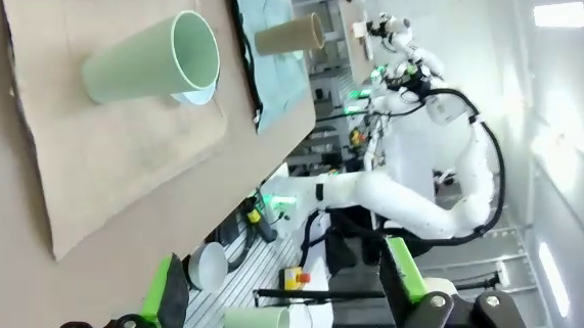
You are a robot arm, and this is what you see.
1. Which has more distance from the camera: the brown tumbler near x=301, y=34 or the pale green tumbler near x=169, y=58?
Comparing the pale green tumbler near x=169, y=58 with the brown tumbler near x=301, y=34, the object at greater depth is the brown tumbler.
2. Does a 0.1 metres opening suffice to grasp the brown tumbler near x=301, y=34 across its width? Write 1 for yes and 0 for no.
1
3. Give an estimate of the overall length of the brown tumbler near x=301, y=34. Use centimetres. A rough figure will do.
Lengthwise, the brown tumbler near x=301, y=34 comes in at around 17 centimetres.
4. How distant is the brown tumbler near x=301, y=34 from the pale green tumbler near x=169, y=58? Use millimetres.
The distance from the pale green tumbler near x=169, y=58 to the brown tumbler near x=301, y=34 is 559 millimetres.
